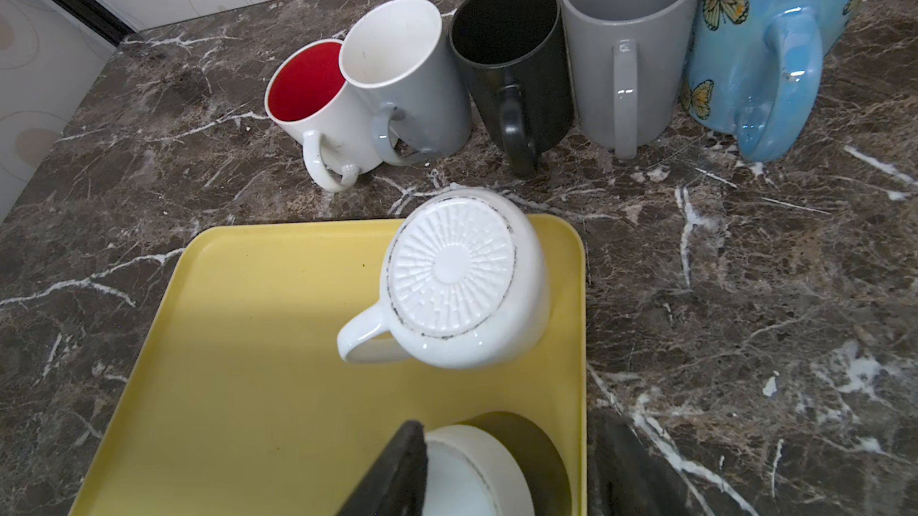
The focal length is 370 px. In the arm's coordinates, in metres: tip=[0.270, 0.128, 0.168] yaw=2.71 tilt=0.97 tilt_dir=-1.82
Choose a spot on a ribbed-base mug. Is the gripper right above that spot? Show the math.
Ribbed-base mug: at (463, 297)
Where the gripper would land: (575, 431)
Error right in the picture ~ -0.042 m
Error up in the picture ~ 0.057 m
Picture right, in the arm's axes = (cos(yaw), sin(yaw)) = (cos(2.71), sin(2.71)) = (-0.908, 0.418)
Picture up, in the arm's axes = (-sin(yaw), cos(yaw)) = (-0.418, -0.908)
Move = error right * picture right + error up * picture up = -0.042 * (-0.908, 0.418) + 0.057 * (-0.418, -0.908) = (0.014, -0.069) m
New position = tip + move = (0.270, 0.128) + (0.014, -0.069) = (0.284, 0.059) m
Distance to move = sqrt(0.014**2 + (-0.069)**2) = 0.070 m
Lined up (within 0.02 m)? 0.070 >= 0.02, so no
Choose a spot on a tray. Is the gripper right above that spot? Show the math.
Tray: at (209, 356)
Where the gripper would land: (575, 431)
Error right in the picture ~ -0.305 m
Error up in the picture ~ 0.055 m
Picture right, in the arm's axes = (cos(yaw), sin(yaw)) = (cos(2.71), sin(2.71)) = (-0.908, 0.418)
Picture up, in the arm's axes = (-sin(yaw), cos(yaw)) = (-0.418, -0.908)
Move = error right * picture right + error up * picture up = -0.305 * (-0.908, 0.418) + 0.055 * (-0.418, -0.908) = (0.254, -0.177) m
New position = tip + move = (0.270, 0.128) + (0.254, -0.177) = (0.524, -0.049) m
Distance to move = sqrt(0.254**2 + (-0.177)**2) = 0.310 m
Lined up (within 0.02 m)? 0.310 >= 0.02, so no
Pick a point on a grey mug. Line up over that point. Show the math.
Grey mug: at (631, 67)
Where the gripper would land: (575, 431)
Error right in the picture ~ 0.056 m
Error up in the picture ~ 0.168 m
Picture right, in the arm's axes = (cos(yaw), sin(yaw)) = (cos(2.71), sin(2.71)) = (-0.908, 0.418)
Picture up, in the arm's axes = (-sin(yaw), cos(yaw)) = (-0.418, -0.908)
Move = error right * picture right + error up * picture up = 0.056 * (-0.908, 0.418) + 0.168 * (-0.418, -0.908) = (-0.121, -0.129) m
New position = tip + move = (0.270, 0.128) + (-0.121, -0.129) = (0.149, -0.001) m
Distance to move = sqrt((-0.121)**2 + (-0.129)**2) = 0.177 m
Lined up before the move (within 0.02 m)? 0.177 >= 0.02, so no
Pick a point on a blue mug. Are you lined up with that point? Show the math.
Blue mug: at (789, 67)
Where the gripper would land: (575, 431)
Error right in the picture ~ 0.129 m
Error up in the picture ~ 0.150 m
Picture right, in the arm's axes = (cos(yaw), sin(yaw)) = (cos(2.71), sin(2.71)) = (-0.908, 0.418)
Picture up, in the arm's axes = (-sin(yaw), cos(yaw)) = (-0.418, -0.908)
Move = error right * picture right + error up * picture up = 0.129 * (-0.908, 0.418) + 0.150 * (-0.418, -0.908) = (-0.180, -0.082) m
New position = tip + move = (0.270, 0.128) + (-0.180, -0.082) = (0.090, 0.046) m
Distance to move = sqrt((-0.180)**2 + (-0.082)**2) = 0.198 m
Lined up (within 0.02 m)? 0.198 >= 0.02, so no
